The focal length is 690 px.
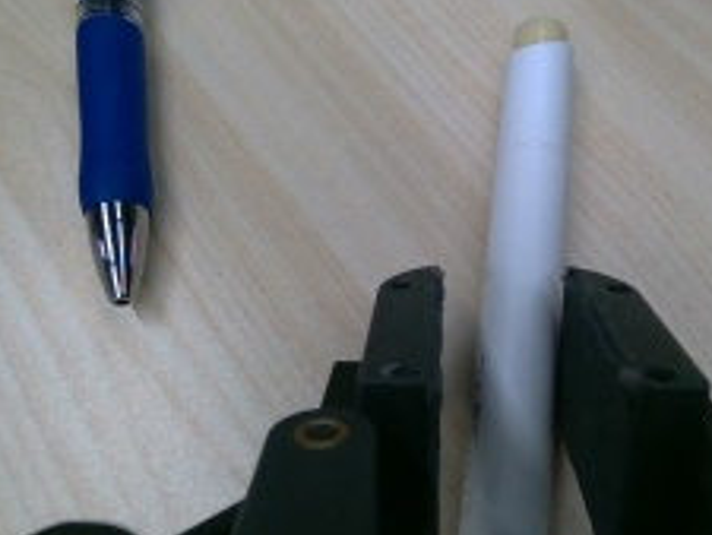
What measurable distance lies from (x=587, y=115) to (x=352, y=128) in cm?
4.5

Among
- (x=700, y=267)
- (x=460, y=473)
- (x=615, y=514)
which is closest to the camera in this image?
(x=615, y=514)

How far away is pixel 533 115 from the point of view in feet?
0.384

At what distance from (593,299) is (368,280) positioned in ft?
0.152

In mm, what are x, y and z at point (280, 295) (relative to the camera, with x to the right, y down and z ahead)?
(-13, 5, 120)

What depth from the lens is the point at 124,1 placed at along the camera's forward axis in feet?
0.442

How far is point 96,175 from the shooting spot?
0.121 meters

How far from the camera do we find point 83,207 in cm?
12.1

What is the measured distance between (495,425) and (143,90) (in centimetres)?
9.0

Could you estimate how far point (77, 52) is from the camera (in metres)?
0.132

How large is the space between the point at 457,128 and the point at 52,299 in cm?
7.8

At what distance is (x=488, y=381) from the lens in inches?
3.50

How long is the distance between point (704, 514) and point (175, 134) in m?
0.109

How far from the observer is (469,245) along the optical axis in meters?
0.121

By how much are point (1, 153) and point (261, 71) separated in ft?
0.165

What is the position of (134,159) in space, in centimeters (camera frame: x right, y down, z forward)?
(-3.8, -1.8, 12.3)

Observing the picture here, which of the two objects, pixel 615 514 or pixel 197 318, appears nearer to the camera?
pixel 615 514

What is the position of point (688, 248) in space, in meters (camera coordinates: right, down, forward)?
(0.060, -0.003, 0.118)

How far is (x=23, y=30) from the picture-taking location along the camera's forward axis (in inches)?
5.73

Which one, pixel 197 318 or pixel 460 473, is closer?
pixel 460 473

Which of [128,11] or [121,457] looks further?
[128,11]

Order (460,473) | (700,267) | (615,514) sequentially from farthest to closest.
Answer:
1. (700,267)
2. (460,473)
3. (615,514)

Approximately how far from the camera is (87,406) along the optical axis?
11.6 centimetres
